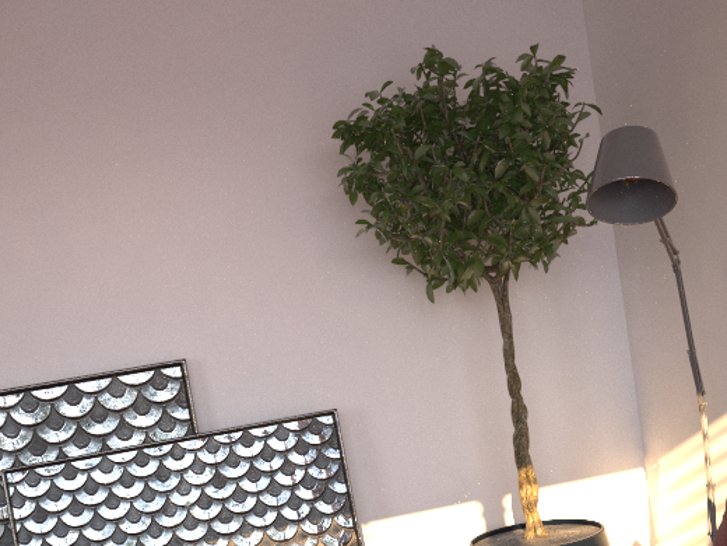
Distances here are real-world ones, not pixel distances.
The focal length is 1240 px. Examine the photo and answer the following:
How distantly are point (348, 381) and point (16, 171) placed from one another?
1215mm

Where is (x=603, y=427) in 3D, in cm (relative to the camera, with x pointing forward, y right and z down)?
(419, 81, 52)

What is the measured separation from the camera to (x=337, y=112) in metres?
4.02

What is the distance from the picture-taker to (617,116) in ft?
13.5

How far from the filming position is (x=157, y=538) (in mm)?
3611

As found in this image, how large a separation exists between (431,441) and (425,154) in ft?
3.15

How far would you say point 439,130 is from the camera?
360cm

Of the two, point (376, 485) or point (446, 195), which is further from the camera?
point (376, 485)

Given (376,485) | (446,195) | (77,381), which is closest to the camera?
(446,195)

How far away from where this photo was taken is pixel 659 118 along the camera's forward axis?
3.85 meters

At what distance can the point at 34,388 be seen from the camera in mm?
3653

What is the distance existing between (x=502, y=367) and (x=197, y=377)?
1.01 metres

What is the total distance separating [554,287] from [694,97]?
2.67 feet

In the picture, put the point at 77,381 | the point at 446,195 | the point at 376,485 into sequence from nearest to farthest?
the point at 446,195 → the point at 77,381 → the point at 376,485

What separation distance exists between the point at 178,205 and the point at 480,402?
117 cm

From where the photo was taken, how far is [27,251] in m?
3.76

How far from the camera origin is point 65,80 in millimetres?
3823

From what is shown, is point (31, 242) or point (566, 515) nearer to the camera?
point (31, 242)

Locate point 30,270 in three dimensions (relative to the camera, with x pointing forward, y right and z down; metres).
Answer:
(3.76, -1.01, -0.01)

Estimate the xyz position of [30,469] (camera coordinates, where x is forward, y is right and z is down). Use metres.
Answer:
(3.57, -0.98, 0.57)

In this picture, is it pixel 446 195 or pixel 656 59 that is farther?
pixel 656 59

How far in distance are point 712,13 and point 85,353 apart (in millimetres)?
2041

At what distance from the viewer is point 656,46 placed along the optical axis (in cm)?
381
